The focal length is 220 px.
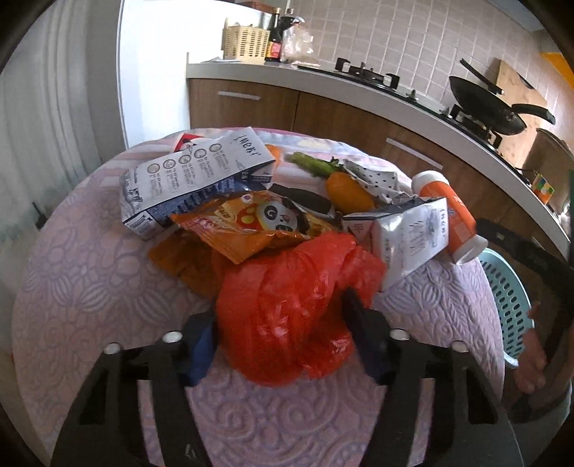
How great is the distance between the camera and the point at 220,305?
3.71 inches

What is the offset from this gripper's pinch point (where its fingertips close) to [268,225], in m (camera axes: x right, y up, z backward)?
(-0.014, 0.044, -0.039)

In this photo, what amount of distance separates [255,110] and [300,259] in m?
0.554

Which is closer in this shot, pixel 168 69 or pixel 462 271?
pixel 462 271

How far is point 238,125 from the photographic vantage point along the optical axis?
0.574m

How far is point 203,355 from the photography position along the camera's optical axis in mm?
75

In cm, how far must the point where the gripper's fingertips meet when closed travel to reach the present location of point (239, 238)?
4.4

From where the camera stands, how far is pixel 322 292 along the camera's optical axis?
0.296 feet

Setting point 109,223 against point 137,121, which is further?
point 137,121

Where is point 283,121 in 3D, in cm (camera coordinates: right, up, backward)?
(-0.8, 29.4, -50.7)

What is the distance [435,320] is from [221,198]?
223 mm

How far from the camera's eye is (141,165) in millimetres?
150

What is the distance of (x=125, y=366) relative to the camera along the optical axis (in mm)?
55

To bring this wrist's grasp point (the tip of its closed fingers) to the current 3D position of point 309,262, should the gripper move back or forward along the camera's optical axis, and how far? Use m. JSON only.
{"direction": "back", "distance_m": 0.035}

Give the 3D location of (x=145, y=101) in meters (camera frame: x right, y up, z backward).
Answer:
(-0.398, 0.381, -0.435)

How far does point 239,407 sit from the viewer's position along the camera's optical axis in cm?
10.0

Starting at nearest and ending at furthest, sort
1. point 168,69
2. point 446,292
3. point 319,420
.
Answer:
point 319,420
point 446,292
point 168,69

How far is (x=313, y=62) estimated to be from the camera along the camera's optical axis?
74.2 centimetres

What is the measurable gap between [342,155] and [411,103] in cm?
29.9

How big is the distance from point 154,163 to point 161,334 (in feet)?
0.442

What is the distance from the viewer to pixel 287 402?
107 mm

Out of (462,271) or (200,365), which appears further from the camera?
(462,271)

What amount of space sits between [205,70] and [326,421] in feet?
2.488

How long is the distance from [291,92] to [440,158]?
14.70 inches

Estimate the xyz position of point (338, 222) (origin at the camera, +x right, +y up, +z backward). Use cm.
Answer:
(4.8, 1.4, -20.4)

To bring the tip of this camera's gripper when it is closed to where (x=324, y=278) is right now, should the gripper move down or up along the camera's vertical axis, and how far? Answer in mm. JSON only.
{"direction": "up", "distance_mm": 17}

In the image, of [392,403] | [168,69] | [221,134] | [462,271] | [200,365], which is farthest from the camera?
[168,69]
